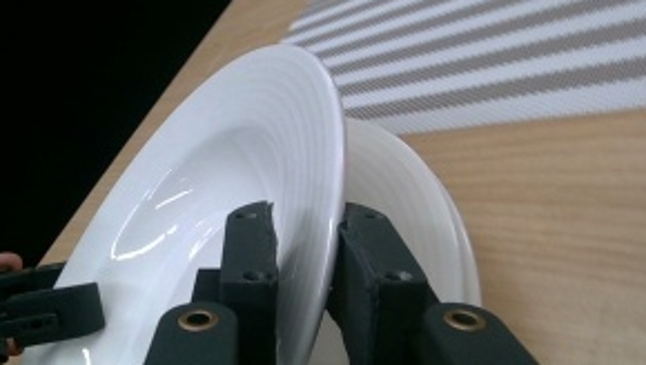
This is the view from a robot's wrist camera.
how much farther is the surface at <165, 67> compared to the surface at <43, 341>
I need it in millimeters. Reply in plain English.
That's about 1041 millimeters.
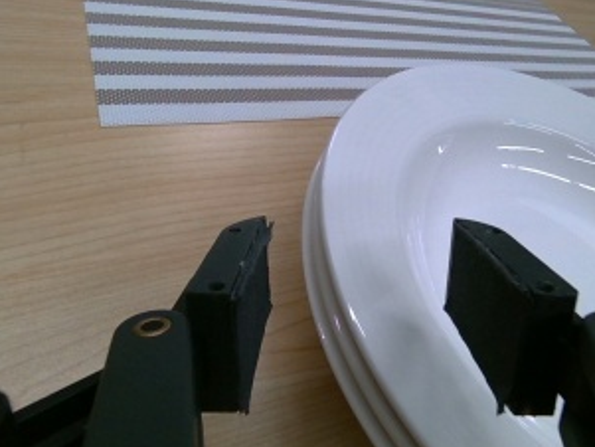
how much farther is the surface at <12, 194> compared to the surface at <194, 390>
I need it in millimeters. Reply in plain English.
That's about 105 millimeters.
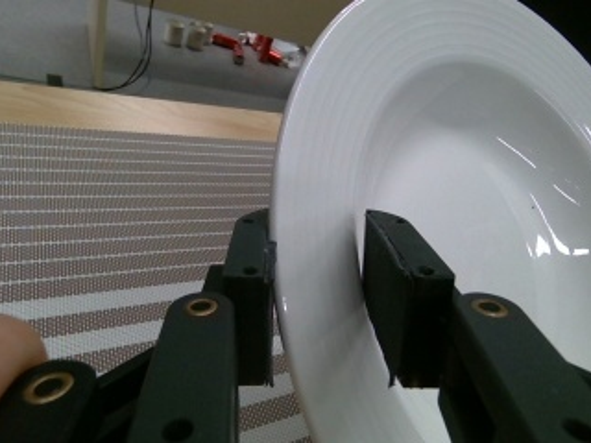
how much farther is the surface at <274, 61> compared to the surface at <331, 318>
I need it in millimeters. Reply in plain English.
That's about 2103 millimeters.
